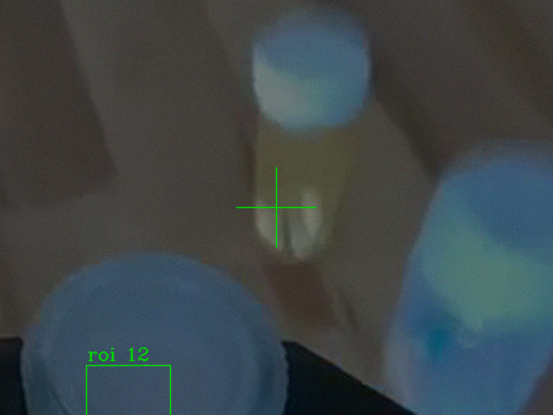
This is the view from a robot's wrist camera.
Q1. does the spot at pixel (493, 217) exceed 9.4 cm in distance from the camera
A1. Yes.

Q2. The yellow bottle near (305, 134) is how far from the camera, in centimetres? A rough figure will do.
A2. I'd say 20 cm.

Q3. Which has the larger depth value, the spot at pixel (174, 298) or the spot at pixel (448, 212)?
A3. Looks like the spot at pixel (448, 212).

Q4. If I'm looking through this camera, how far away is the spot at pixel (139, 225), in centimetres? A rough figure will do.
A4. Around 24 cm.

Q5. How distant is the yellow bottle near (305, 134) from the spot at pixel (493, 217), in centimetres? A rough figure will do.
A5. approx 5 cm

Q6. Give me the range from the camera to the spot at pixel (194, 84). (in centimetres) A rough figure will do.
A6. Close to 28 cm.

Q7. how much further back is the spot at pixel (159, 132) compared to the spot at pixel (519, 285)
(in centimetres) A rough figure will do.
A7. I'd say 10 cm.

